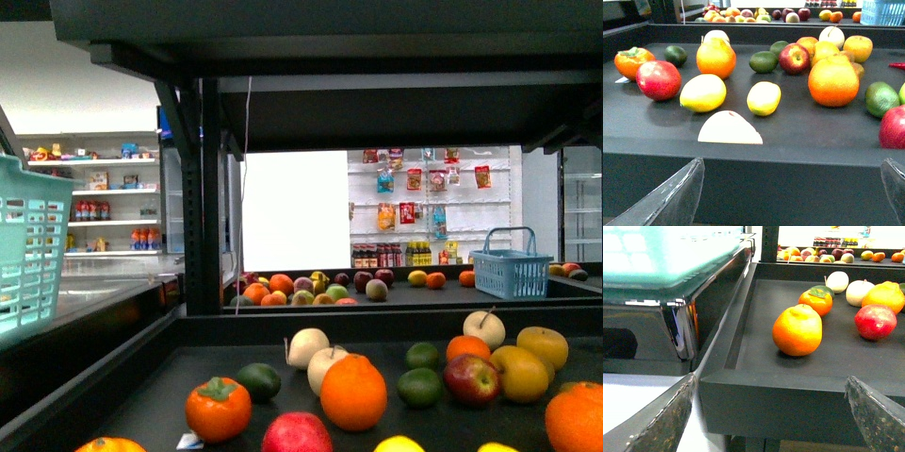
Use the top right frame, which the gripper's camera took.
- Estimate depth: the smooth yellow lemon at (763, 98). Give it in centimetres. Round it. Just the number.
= 38
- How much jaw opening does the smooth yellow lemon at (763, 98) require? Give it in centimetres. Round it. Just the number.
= 6
